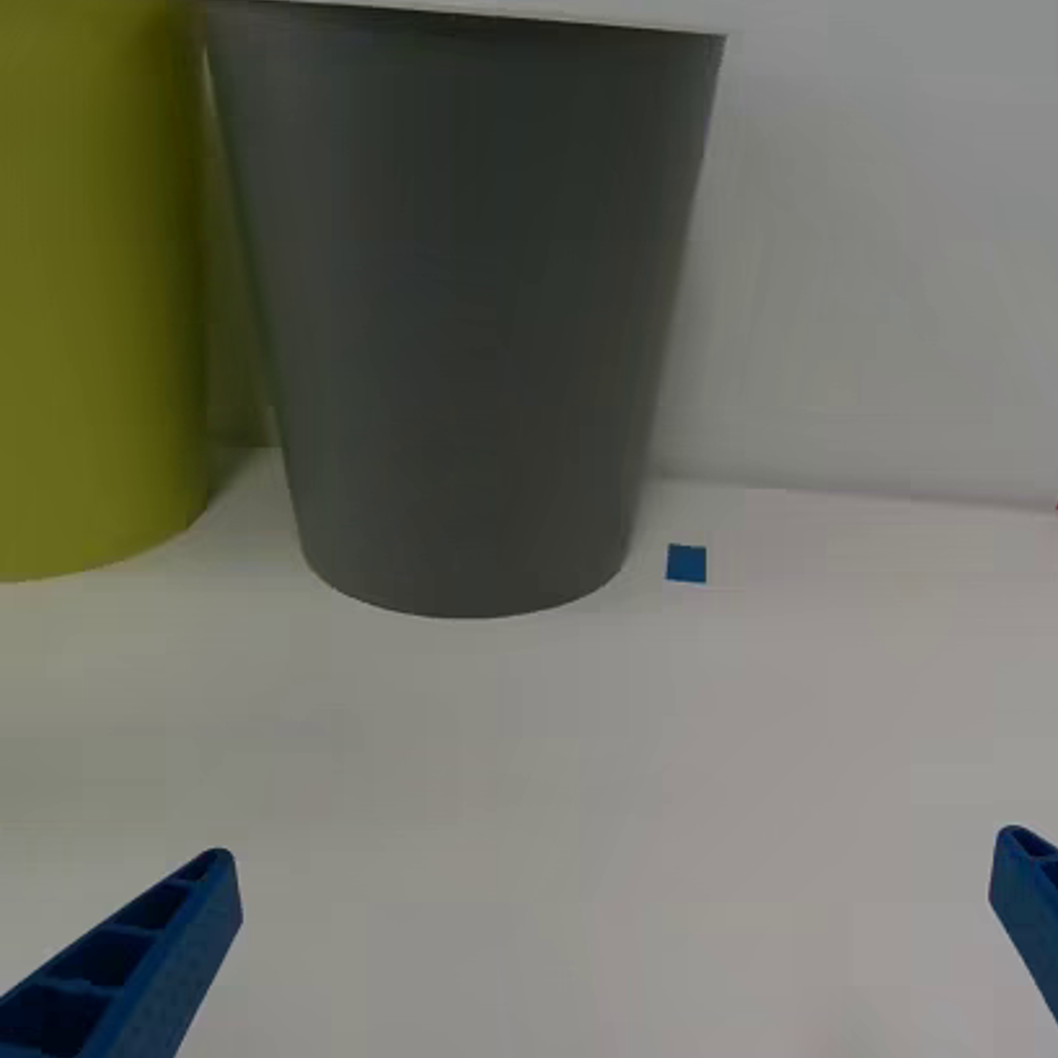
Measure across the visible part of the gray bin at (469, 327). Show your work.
Actual span ≈ 22.8 cm
Edges: (414, 613), (462, 15)
Apparent span = √((462 − 414)² + (613 − 15)²) = 600 px
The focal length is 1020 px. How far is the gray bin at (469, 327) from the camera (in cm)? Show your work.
Depth = focal length × actual span ÷ apparent span = 1020 × 22.8 ÷ 600 = 38.8 cm
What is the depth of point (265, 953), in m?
0.273
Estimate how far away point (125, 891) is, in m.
0.289
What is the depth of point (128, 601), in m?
0.423
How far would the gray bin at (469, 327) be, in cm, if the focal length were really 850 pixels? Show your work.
Depth = focal length × actual span ÷ apparent span = 850 × 22.8 ÷ 600 = 32.3 cm
